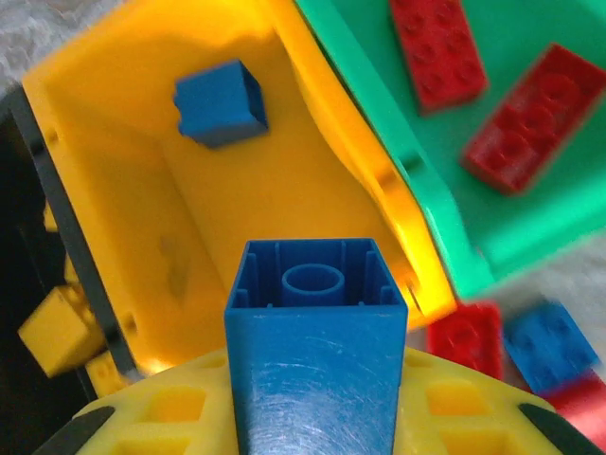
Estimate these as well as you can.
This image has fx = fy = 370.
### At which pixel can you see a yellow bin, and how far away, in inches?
(284, 199), 8.4 in

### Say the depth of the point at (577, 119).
6.3 in

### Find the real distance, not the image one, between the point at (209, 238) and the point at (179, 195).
1.3 in

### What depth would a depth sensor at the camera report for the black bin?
10.0 in

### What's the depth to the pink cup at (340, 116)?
I can't find the pink cup in this picture.

